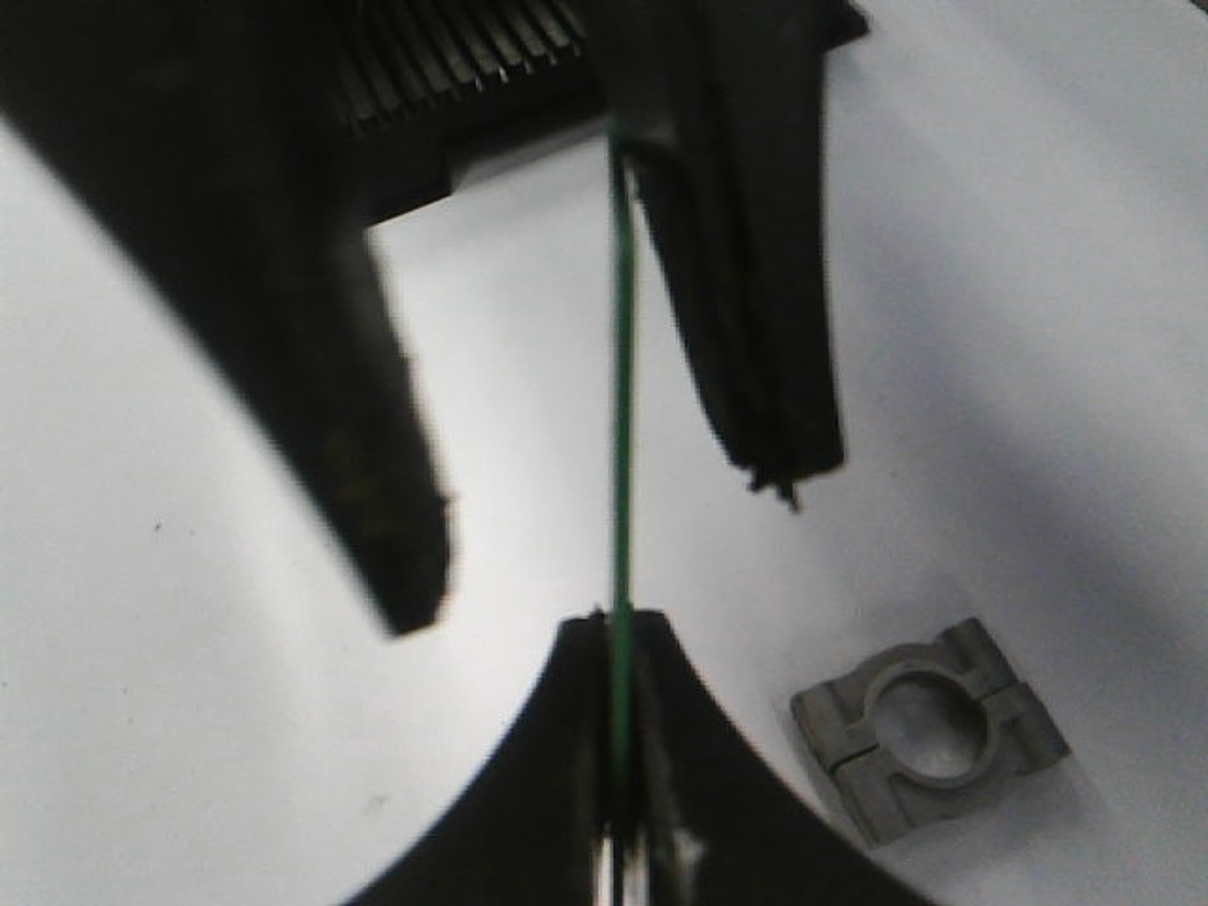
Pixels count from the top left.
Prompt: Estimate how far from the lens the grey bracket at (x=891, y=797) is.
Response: 8.5 inches

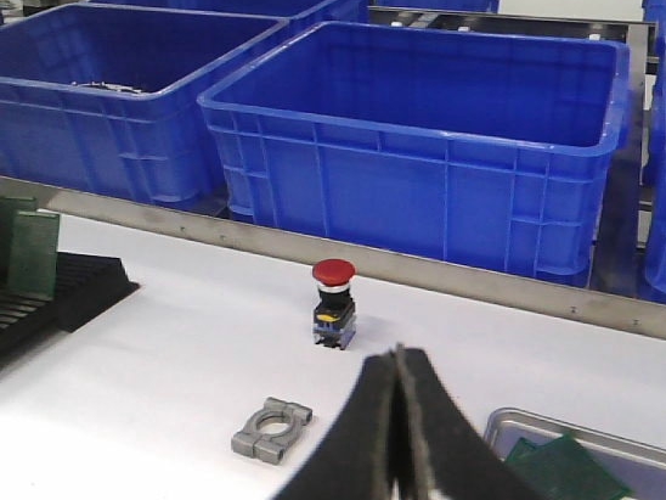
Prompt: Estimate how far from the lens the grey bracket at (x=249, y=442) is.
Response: 16.9 inches

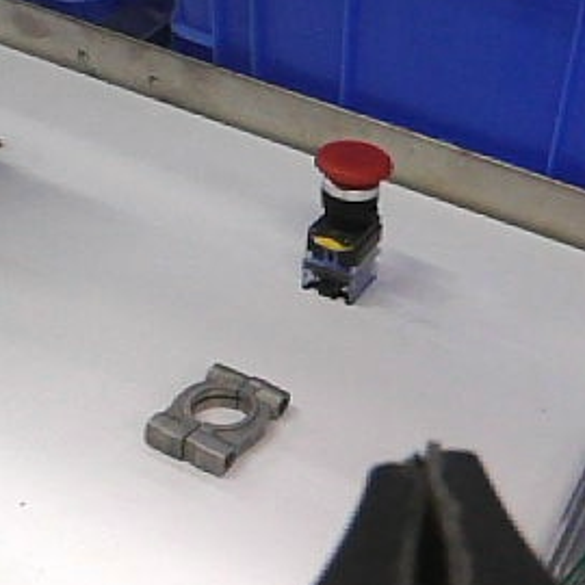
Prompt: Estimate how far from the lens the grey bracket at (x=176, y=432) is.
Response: 17.2 inches

